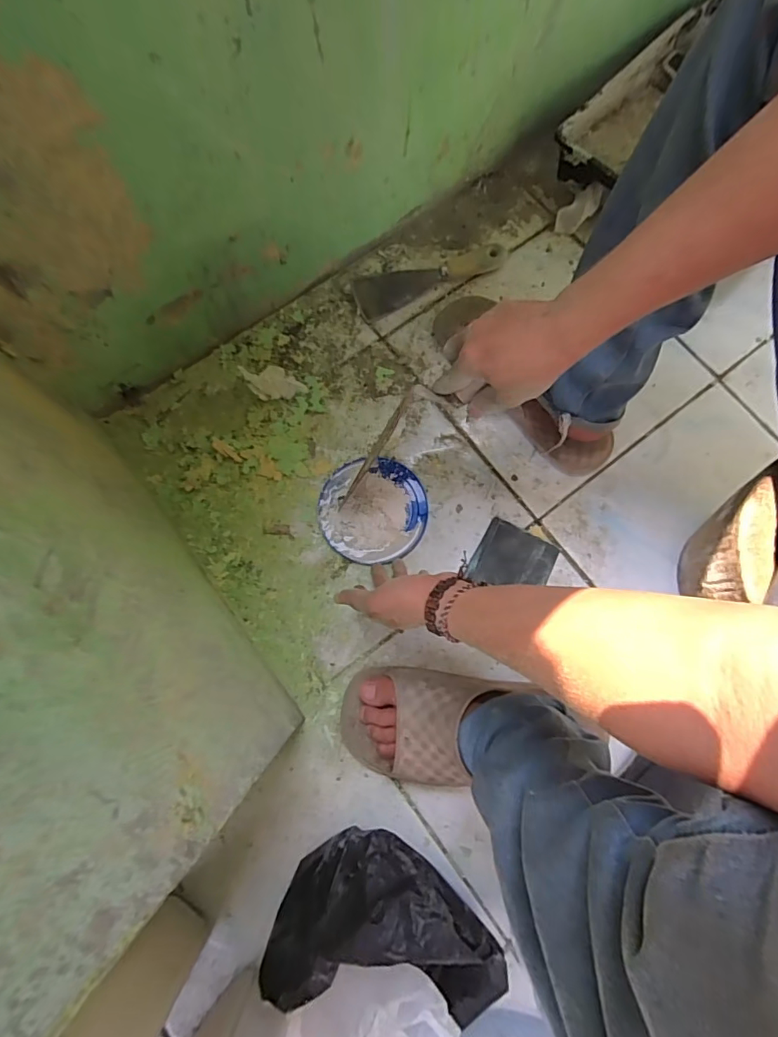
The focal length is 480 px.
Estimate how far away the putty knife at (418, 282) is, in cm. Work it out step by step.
Edge pixels: (357, 307), (500, 246)
Real size across the line of sight ≈ 20.2 cm
Size in pixels = sqrt((500 - 357)^2 + (307 - 246)^2) = 155 px
Distance from the camera = focal length * real size / size in pixels = 480 * 20.2 / 155 = 62.6 cm
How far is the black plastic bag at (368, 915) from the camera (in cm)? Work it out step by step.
Edge pixels: (259, 972), (508, 973)
Real size across the line of sight ≈ 21.8 cm
Size in pixels = sqrt((508 - 259)^2 + (973 - 972)^2) = 249 px
Distance from the camera = focal length * real size / size in pixels = 480 * 21.8 / 249 = 42.0 cm
